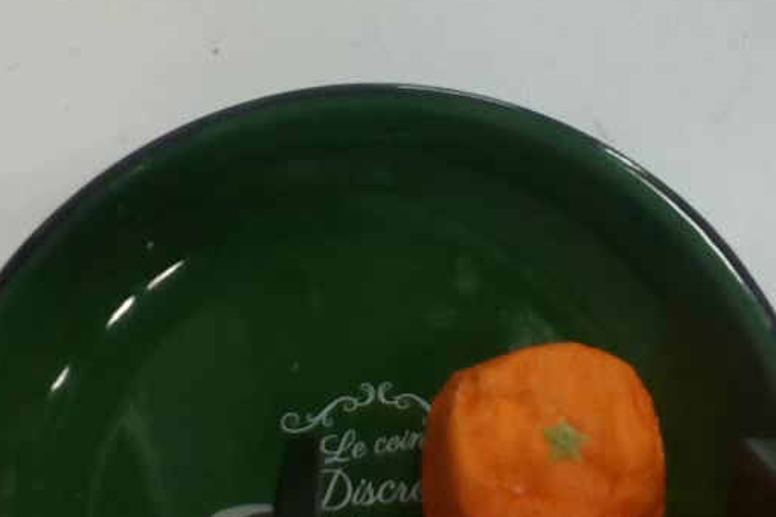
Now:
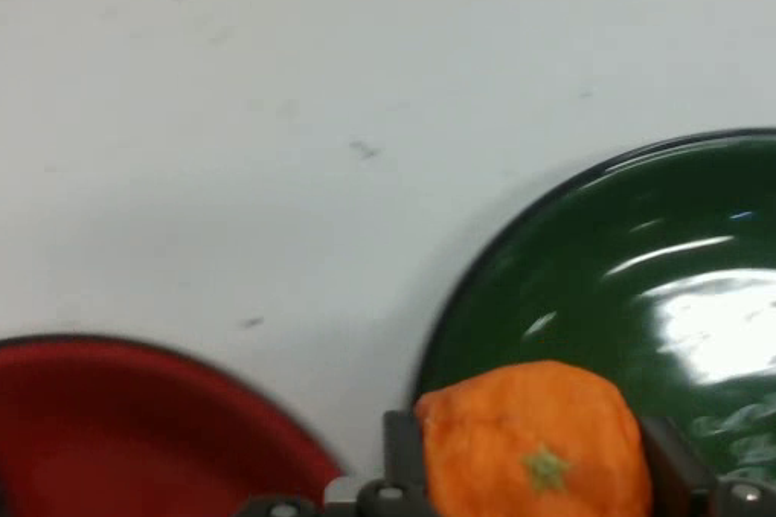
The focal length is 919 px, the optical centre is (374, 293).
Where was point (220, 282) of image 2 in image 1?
out of view
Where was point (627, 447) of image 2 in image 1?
moved
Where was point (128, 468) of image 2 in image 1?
out of view
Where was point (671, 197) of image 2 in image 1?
[270, 164]
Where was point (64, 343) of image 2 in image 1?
out of view
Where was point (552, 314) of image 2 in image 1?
[139, 302]
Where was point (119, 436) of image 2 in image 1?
out of view
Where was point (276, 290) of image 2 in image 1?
out of view
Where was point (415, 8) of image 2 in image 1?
out of view
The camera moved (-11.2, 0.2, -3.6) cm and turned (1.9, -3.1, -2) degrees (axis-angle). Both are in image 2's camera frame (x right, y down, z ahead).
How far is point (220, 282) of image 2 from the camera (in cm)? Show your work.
In image 1: out of view, so can't triangulate
Depth by eye ≈ 33.4 cm
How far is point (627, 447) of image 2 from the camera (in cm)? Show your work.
In image 1: it moved, so can't triangulate
Depth by eye ≈ 16.4 cm
